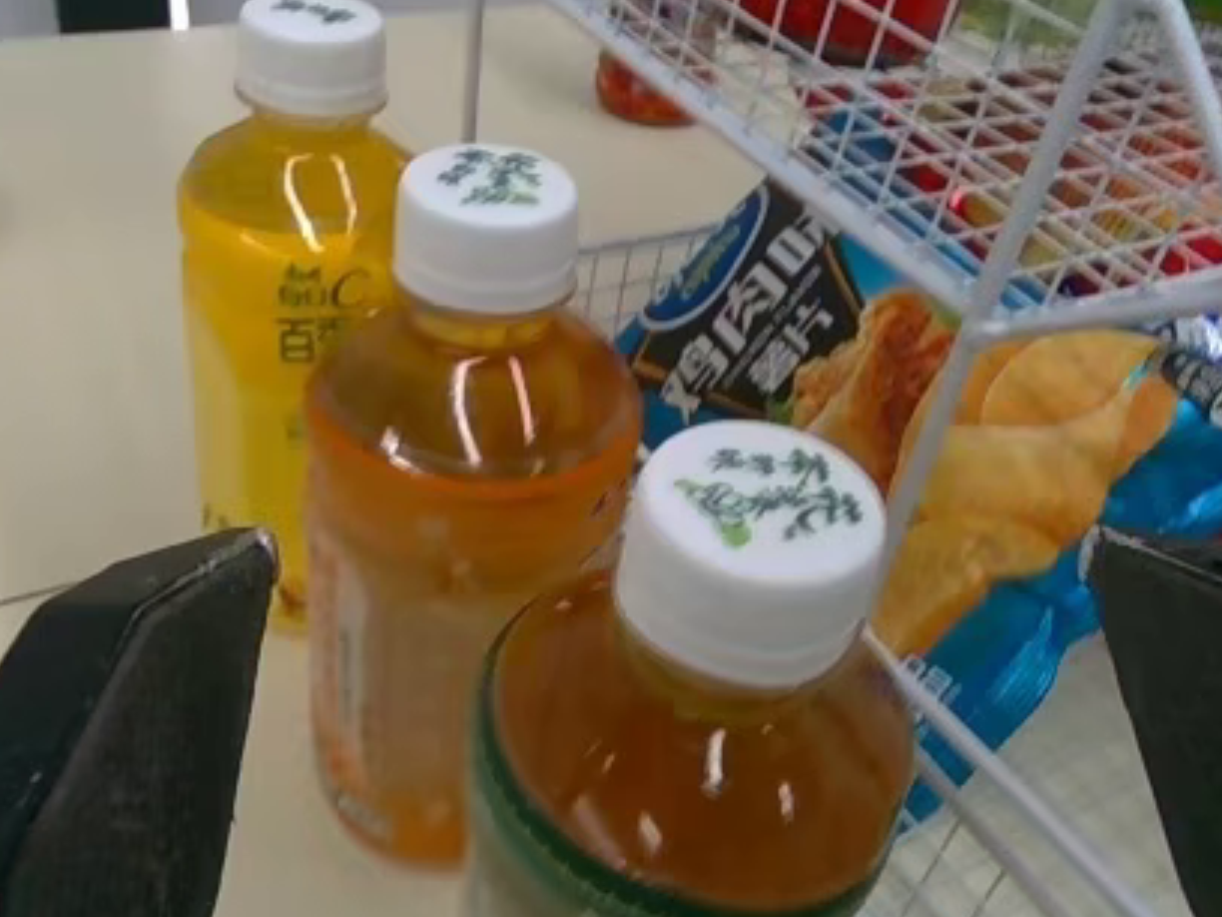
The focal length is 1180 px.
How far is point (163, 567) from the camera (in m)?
0.085
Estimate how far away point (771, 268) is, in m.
0.312
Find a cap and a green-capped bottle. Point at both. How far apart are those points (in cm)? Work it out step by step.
Cap: pixel (753, 525), depth ≈ 13.5 cm
Green-capped bottle: pixel (693, 732), depth ≈ 14.6 cm
Gap across the image ≈ 2.7 cm
Depth gap = 14.6 - 13.5 = 1.1 cm
Straight-line distance = sqrt(gap across the image^2 + depth gap^2) = sqrt(2.7^2 + 1.1^2) = 2.9 cm
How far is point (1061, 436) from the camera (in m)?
0.251
